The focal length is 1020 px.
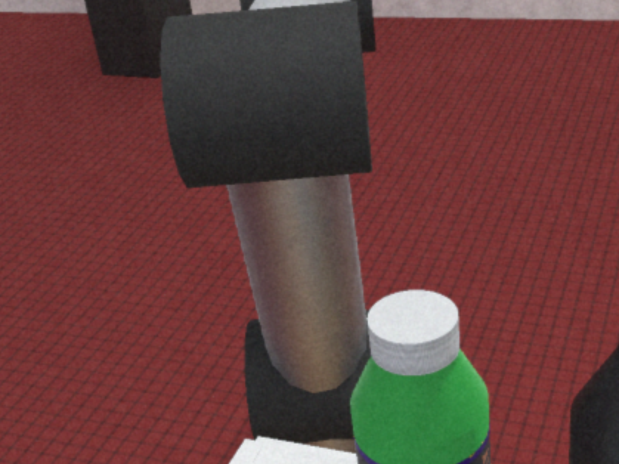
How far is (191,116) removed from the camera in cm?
54.8

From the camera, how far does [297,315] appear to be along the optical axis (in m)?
0.667

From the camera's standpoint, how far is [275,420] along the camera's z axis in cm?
73.4

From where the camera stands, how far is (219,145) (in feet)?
1.819

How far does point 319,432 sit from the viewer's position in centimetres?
74.2

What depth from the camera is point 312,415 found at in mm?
732
